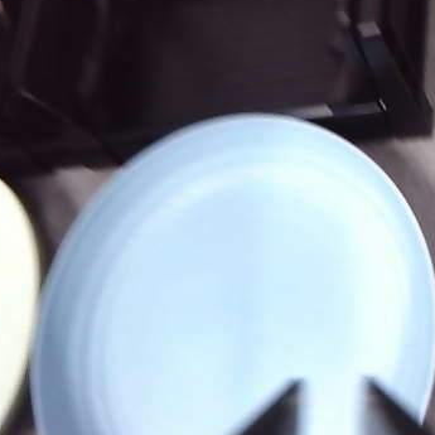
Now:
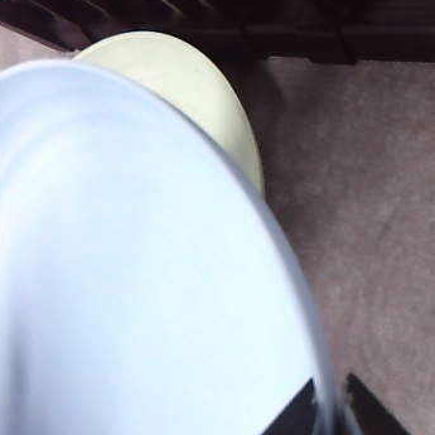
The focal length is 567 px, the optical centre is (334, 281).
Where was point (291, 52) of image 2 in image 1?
[73, 164]
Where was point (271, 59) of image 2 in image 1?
[61, 174]
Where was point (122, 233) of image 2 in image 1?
out of view
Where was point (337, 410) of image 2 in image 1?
on the gripper
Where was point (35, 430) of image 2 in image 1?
out of view
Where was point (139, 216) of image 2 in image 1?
out of view
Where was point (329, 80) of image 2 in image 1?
[108, 184]
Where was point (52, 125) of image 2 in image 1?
out of view
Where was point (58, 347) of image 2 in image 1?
out of view
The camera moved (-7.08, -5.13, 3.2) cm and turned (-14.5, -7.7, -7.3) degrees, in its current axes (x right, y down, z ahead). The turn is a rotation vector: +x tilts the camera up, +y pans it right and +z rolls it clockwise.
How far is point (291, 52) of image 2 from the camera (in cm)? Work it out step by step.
Match in image 1: (73, 164)
Lens distortion: small
Corrected for the turn = (73, 164) rotated by (14.5, 7.7, 7.3) degrees = (167, -17)
Disparity in x = 167 − 291 = -124 px
Pixels from centre = 167 − 334 = -167 px
Depth = (focal length × move right − pixels from centre × move ahead) / disparity = (567 × (-7.08) − (-167) × 3.2) / (-124) = (-4014.36 − (-534.4)) / (-124) = -3479.96 / (-124) = 28.1 cm
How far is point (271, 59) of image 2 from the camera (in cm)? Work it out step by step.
Match in image 1: (61, 174)
Lens distortion: small
Corrected for the turn = (61, 174) rotated by (14.5, 7.7, 7.3) degrees = (155, -6)
Disparity in x = 155 − 271 = -116 px
Pixels from centre = 155 − 334 = -179 px
Depth = (focal length × move right − pixels from centre × move ahead) / disparity = (567 × (-7.08) − (-179) × 3.2) / (-116) = (-4014.36 − (-572.8)) / (-116) = -3441.56 / (-116) = 29.7 cm
